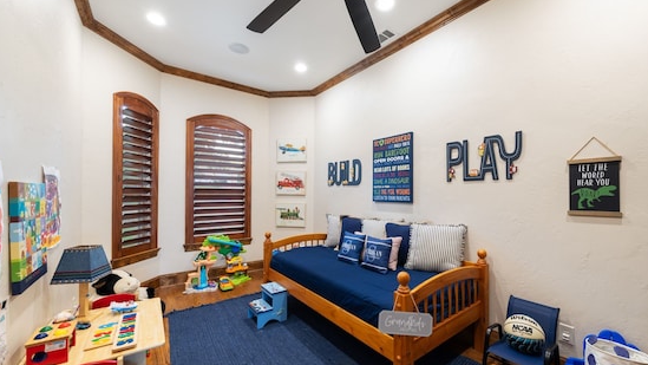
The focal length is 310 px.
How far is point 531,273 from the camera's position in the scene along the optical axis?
2.09m

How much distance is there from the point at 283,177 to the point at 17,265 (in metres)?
3.33

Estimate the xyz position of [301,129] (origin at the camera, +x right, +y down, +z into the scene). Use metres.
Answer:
(-0.32, -0.79, 4.63)

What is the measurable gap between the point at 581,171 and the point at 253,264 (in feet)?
13.0

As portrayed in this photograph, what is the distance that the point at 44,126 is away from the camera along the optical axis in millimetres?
1849

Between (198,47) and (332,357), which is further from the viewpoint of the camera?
(198,47)

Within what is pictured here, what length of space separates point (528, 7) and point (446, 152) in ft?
3.94

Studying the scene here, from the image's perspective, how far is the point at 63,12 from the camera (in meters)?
2.24

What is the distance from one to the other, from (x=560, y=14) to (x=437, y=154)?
4.26 ft

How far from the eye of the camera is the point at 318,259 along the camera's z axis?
305 cm

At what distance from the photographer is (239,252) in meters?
4.08

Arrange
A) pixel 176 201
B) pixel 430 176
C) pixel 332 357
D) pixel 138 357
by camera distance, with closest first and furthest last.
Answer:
pixel 138 357, pixel 332 357, pixel 430 176, pixel 176 201

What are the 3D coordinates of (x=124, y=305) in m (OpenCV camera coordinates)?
(-1.25, 0.77, 2.01)

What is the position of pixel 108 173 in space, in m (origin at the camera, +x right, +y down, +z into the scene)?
(-2.11, -0.09, 3.19)

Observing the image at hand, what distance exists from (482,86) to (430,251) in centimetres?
142

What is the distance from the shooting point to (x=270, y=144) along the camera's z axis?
471cm

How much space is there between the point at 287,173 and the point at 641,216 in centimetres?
382

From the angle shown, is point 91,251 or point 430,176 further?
point 430,176

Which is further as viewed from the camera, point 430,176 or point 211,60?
point 211,60

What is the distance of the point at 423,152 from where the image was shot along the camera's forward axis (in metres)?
2.93

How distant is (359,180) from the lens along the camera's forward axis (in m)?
3.72

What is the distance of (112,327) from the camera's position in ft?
5.87

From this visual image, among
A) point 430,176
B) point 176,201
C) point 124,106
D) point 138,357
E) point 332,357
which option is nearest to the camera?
point 138,357
